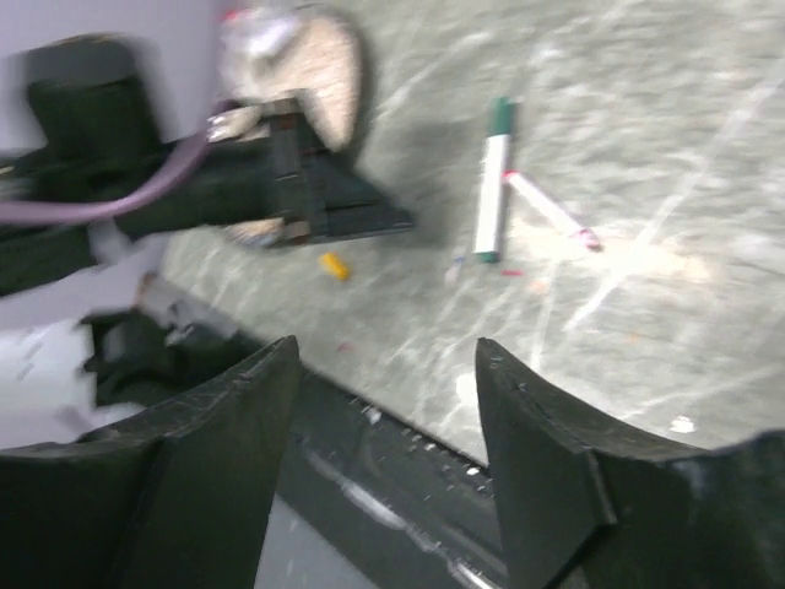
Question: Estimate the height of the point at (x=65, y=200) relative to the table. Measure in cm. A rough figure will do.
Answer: Its height is 22 cm.

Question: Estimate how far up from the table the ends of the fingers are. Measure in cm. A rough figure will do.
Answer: The tips are 19 cm up.

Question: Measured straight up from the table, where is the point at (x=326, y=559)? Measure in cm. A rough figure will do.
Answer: Its height is 0 cm.

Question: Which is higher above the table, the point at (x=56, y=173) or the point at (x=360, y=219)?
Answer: It's the point at (x=56, y=173).

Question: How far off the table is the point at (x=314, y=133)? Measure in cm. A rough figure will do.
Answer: Its height is 11 cm.

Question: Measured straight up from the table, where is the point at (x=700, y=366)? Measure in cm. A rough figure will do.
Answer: It's 0 cm up.

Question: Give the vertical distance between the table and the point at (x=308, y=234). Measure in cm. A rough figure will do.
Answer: It's 11 cm up.

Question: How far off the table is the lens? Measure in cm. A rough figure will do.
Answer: It's 30 cm up.

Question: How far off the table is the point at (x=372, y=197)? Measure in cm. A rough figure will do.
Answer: Its height is 7 cm.

